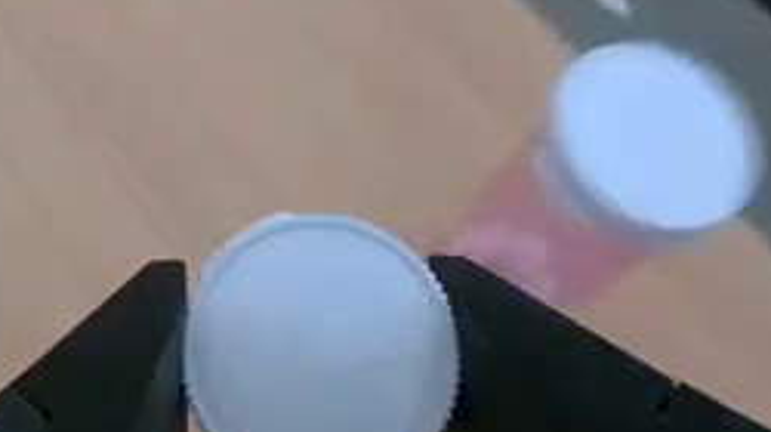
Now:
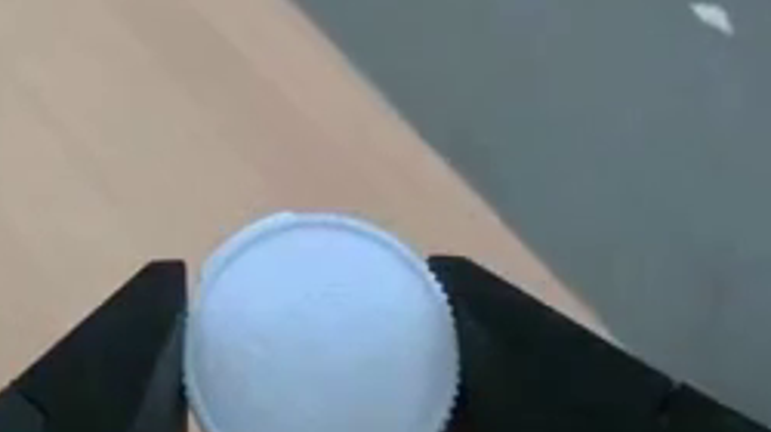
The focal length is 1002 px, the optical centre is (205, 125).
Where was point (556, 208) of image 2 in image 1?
hidden
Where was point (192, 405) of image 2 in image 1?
on the gripper
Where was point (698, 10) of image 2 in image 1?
out of view
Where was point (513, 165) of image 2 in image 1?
hidden
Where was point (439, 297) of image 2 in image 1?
on the gripper
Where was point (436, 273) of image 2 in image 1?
on the gripper
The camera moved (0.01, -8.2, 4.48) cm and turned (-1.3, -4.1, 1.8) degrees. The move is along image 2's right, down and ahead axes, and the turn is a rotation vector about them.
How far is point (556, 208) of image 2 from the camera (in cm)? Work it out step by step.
Same point in image 1: hidden, so can't triangulate
Depth ~ 127.0 cm
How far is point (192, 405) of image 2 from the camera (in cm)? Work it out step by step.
Same point in image 1: it moves with the camera, so can't triangulate
Depth ~ 9.3 cm
